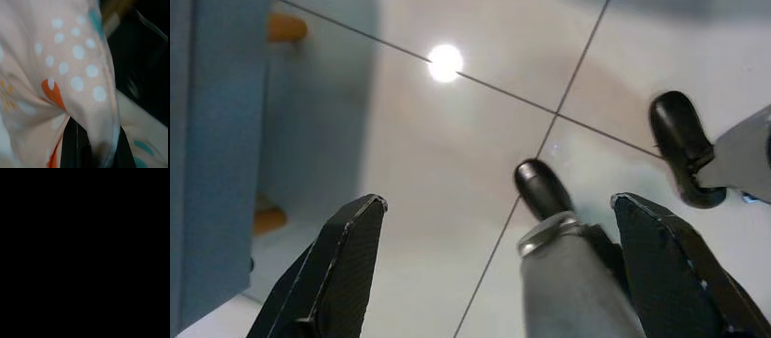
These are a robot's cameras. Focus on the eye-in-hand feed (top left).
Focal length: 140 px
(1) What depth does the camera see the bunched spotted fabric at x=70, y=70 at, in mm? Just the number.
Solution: 67
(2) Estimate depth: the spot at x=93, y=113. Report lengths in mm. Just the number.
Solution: 62
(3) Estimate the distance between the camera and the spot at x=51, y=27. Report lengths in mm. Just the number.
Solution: 82
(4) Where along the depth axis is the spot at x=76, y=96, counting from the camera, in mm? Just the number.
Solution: 64
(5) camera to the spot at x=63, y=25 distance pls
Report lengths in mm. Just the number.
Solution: 79
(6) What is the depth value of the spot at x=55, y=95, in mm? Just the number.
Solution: 74
